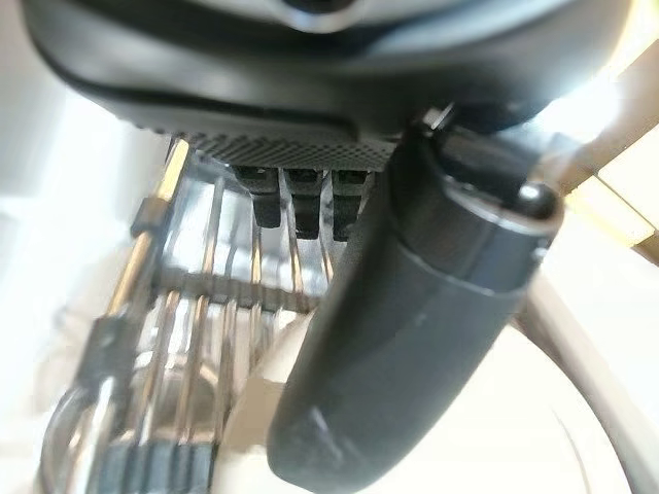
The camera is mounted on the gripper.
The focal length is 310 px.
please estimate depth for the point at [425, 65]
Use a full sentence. The camera sees the point at [425, 65] at a depth of 4.4 centimeters.
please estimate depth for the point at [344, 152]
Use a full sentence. The camera sees the point at [344, 152] at a depth of 6.9 centimeters.
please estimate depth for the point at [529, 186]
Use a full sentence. The camera sees the point at [529, 186] at a depth of 5.0 centimeters.
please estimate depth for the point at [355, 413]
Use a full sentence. The camera sees the point at [355, 413] at a depth of 6.6 centimeters.
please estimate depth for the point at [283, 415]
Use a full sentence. The camera sees the point at [283, 415] at a depth of 8.0 centimeters.
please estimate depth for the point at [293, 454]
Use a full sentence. The camera sees the point at [293, 454] at a depth of 8.0 centimeters.
